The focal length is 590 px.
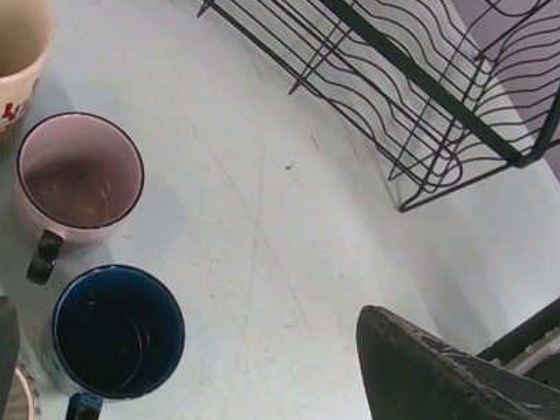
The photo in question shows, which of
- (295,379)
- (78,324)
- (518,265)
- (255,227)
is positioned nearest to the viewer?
(78,324)

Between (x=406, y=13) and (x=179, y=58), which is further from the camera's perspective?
(x=406, y=13)

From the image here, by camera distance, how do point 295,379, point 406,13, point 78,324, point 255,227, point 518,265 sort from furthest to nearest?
point 406,13 → point 518,265 → point 255,227 → point 295,379 → point 78,324

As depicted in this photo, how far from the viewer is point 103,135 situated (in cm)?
42.6

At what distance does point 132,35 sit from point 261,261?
0.249 m

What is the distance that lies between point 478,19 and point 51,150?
589 mm

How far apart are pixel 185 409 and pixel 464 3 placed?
637mm

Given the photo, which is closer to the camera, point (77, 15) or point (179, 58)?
point (77, 15)

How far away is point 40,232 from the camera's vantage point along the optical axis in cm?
39.3

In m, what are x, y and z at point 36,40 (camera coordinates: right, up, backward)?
(-0.159, 0.111, -0.373)

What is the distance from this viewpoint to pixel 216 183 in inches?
21.51

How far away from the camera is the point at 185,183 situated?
531mm

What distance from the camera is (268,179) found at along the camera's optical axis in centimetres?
57.7

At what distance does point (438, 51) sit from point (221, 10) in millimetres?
287

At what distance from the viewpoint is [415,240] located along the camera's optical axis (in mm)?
640

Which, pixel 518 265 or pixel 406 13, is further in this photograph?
pixel 406 13

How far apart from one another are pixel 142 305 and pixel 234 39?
1.060 ft

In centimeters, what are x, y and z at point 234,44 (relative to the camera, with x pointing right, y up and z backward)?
(-5.0, 17.0, -61.9)

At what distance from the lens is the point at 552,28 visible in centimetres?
75.7

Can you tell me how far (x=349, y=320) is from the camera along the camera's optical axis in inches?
22.14

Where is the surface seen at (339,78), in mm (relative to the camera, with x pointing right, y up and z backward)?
(61, 142, -672)

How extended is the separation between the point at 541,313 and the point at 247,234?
366 mm

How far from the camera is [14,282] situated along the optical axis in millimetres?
424
